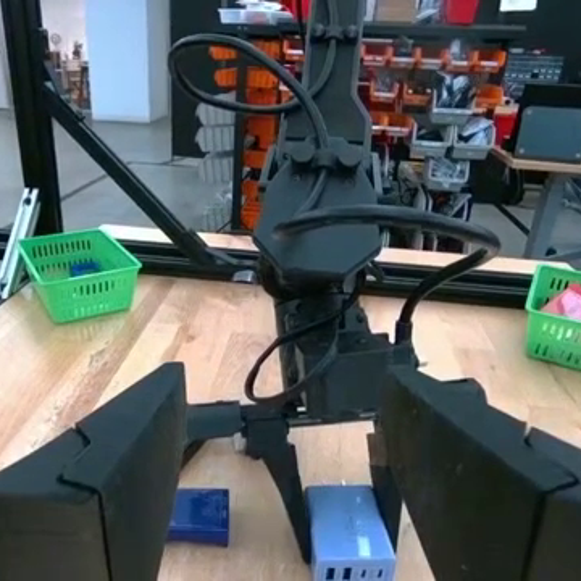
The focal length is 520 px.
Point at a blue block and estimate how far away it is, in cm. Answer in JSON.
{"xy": [354, 554], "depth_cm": 29.0}
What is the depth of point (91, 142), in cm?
65.0
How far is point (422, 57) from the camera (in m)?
1.999
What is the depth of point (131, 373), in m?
0.494
